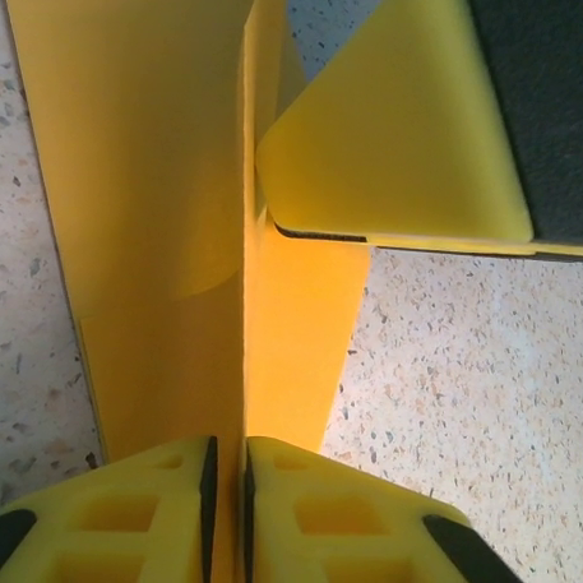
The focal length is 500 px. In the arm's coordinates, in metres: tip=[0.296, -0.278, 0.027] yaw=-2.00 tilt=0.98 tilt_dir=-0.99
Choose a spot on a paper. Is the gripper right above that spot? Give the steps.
Paper: pixel (147, 163)
Going straight down, the gripper lands at: (228, 459)
Gap right in the picture ≈ -0.013 m
Gap up in the picture ≈ 0.063 m
Picture right, in the arm's axes = (cos(yaw), sin(yaw)) = (cos(-2.00), sin(-2.00)) = (-0.416, -0.909)
Picture up, in the arm's axes = (-sin(yaw), cos(yaw)) = (0.909, -0.416)
Move = gap right × picture right + gap up × picture up = -0.013 × (-0.416, -0.909) + 0.063 × (0.909, -0.416) = (0.063, -0.014) m
New position = tip + move = (0.296, -0.278) + (0.063, -0.014) = (0.359, -0.292) m
Distance to move = √(0.063² + (-0.014)²) = 0.065 m
Lined up (within 0.02 m)? 0.065 ≥ 0.02, so no
